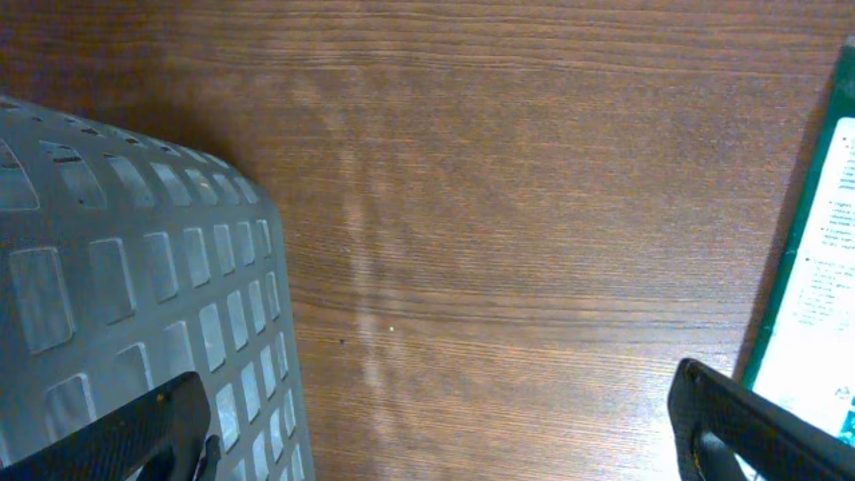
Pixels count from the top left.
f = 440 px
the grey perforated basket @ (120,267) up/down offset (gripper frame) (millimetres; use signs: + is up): +2
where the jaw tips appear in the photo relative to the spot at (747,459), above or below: above
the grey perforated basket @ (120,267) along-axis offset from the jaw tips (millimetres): 52
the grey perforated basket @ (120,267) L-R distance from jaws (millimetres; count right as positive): -100
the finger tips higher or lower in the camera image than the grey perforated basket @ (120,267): lower
